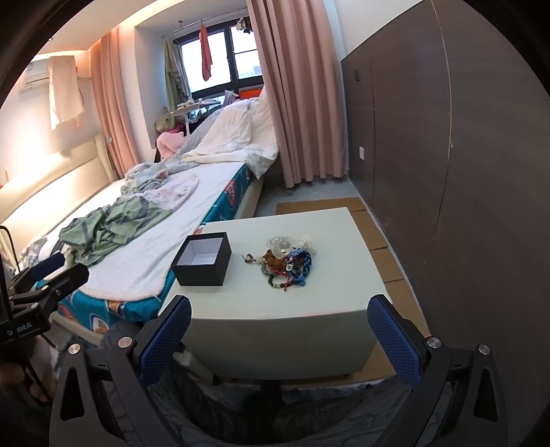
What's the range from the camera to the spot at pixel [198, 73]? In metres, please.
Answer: I'd say 2.176 m.
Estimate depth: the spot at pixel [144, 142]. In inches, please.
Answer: I'd estimate 74.1 in.
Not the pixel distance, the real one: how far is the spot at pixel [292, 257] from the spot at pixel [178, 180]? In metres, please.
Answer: I get 1.092 m.
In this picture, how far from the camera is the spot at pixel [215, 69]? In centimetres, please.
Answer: The depth is 217.3 cm.
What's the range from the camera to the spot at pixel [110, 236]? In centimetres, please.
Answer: The camera is 60.7 cm from the spot at pixel [110, 236].
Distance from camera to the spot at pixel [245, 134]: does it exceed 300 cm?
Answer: no
